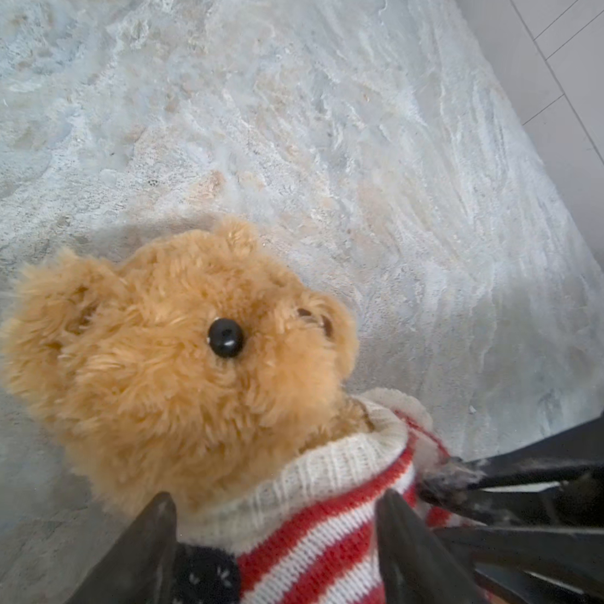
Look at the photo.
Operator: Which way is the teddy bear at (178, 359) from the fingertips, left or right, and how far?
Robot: Measured sideways from the fingers, the position of the teddy bear is 37 millimetres to the left.
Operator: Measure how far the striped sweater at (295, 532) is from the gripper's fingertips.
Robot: The distance from the fingertips to the striped sweater is 49 millimetres.
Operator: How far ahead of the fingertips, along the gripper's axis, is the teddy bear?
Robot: Counting only the direction the gripper points, the teddy bear is ahead of the jaw tips by 60 millimetres.
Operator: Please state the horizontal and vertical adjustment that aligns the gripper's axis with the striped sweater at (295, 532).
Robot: The in-plane displacement from the gripper axis to the striped sweater at (295, 532) amounts to 8 millimetres to the right and 43 millimetres down.
